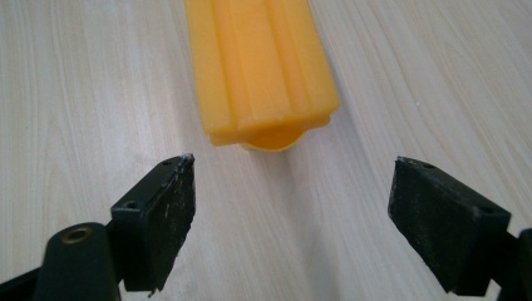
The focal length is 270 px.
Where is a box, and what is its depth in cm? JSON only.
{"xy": [261, 69], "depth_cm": 14.3}
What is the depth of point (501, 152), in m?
0.23
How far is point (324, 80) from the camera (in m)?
0.14
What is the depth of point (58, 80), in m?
0.24
